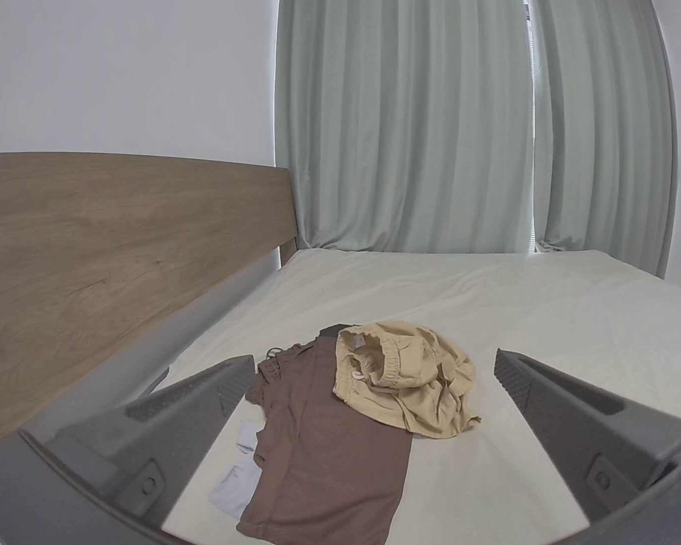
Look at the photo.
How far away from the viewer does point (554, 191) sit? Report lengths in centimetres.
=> 119.0
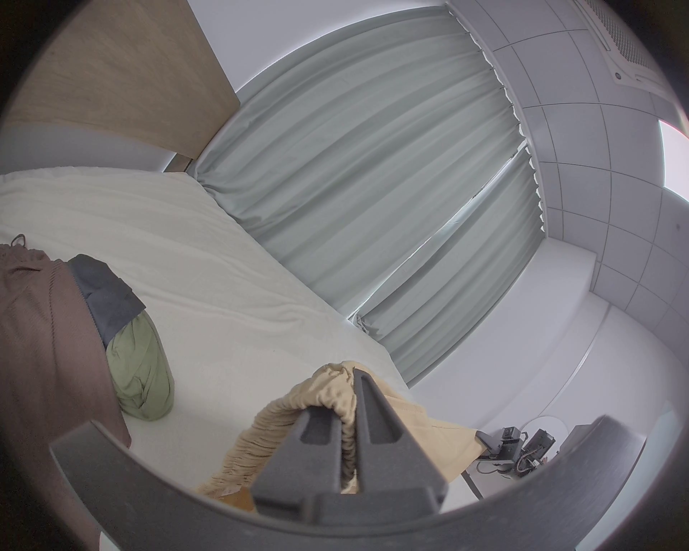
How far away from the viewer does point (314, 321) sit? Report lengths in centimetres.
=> 86.1
